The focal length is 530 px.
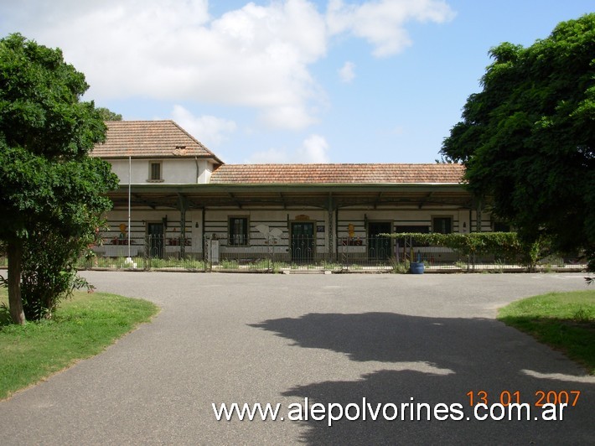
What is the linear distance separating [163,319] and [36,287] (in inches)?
96.4

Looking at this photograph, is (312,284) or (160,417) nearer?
(160,417)

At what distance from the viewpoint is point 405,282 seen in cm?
1814

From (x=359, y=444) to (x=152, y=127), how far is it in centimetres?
3156

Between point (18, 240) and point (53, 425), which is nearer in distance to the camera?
point (53, 425)

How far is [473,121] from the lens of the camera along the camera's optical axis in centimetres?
987

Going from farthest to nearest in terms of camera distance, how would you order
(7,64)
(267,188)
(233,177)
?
(233,177) > (267,188) > (7,64)

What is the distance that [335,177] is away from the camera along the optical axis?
30250mm

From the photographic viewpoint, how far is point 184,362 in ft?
23.5

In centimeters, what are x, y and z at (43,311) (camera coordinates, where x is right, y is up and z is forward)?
(-447, -155, 934)

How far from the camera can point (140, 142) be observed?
1255 inches

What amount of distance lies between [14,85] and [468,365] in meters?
7.40

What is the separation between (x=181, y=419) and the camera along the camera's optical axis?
4.94 m

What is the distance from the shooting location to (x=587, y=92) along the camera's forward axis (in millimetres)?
6641

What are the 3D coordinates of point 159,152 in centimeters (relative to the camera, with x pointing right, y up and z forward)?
(-802, 412, 3091)

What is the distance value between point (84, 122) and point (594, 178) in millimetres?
7487

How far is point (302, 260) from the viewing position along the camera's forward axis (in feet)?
95.6

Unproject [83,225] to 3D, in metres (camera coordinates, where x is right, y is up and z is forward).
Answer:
(-3.66, -0.05, 9.08)

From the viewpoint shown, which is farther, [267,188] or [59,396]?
[267,188]

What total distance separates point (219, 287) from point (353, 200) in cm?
1332

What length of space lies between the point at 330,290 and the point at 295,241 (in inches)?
536

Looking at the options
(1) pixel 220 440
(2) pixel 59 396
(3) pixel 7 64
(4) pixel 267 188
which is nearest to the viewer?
(1) pixel 220 440

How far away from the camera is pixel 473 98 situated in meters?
10.0
